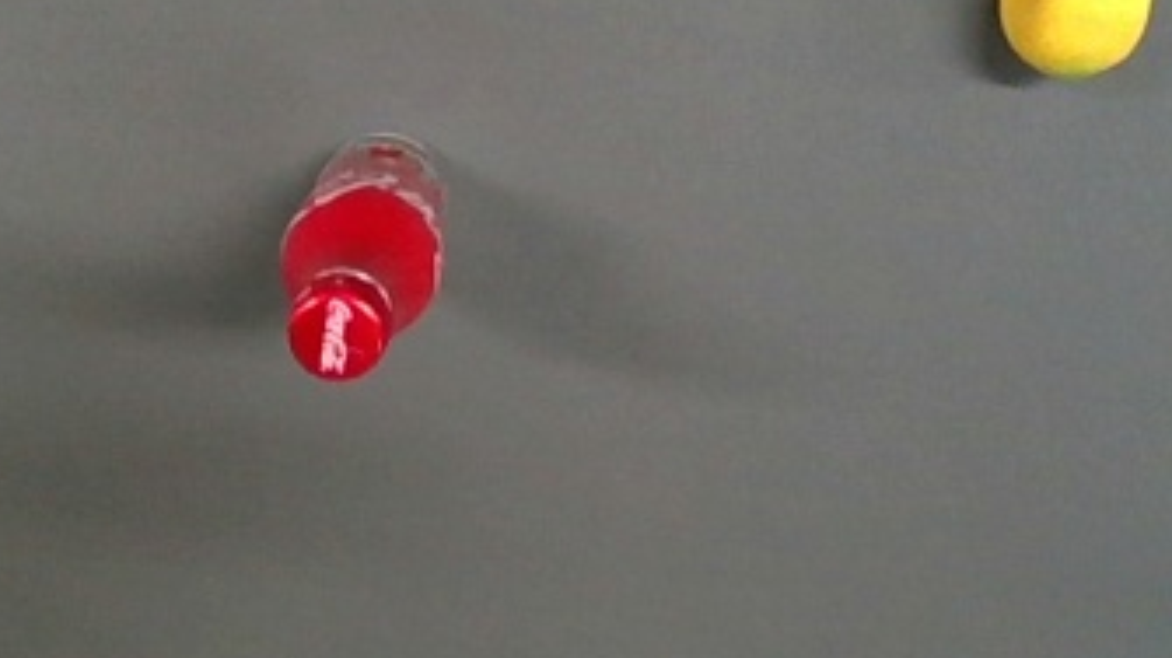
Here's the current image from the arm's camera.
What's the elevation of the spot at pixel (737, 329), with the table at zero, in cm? 0.0 centimeters
